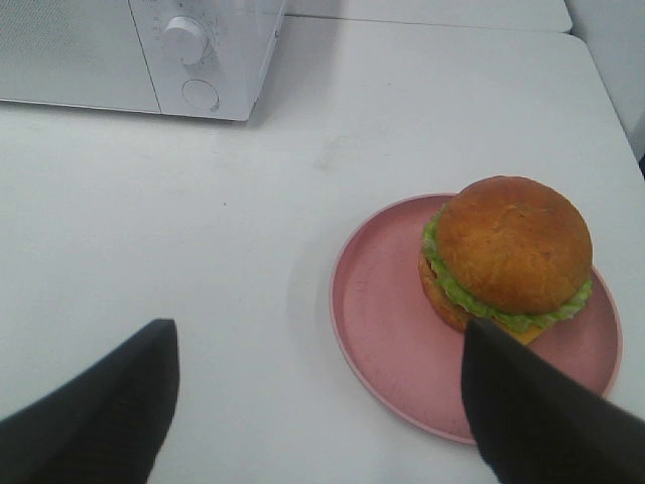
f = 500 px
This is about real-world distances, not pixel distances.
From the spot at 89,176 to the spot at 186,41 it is 16.1 centimeters.
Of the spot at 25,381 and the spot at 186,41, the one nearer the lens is the spot at 25,381.
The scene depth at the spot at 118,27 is 45.3 centimeters.
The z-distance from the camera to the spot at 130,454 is 9.1 centimeters.
